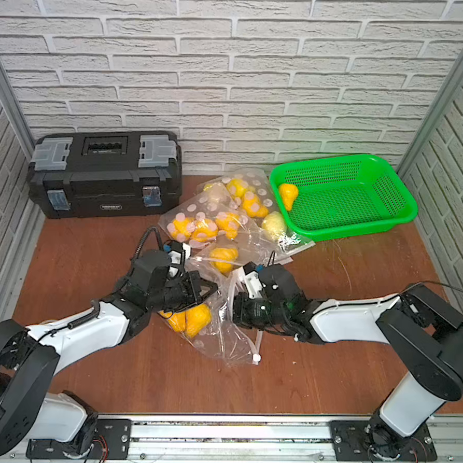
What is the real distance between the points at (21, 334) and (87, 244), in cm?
60.4
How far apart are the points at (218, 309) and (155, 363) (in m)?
0.193
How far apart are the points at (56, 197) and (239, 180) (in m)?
0.516
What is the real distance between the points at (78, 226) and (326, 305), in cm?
73.3
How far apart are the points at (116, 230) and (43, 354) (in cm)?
64.5
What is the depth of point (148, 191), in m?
1.012
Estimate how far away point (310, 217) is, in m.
1.117
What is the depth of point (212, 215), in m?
0.980
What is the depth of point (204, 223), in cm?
98.9
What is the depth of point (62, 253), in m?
1.043
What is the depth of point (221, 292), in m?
0.860
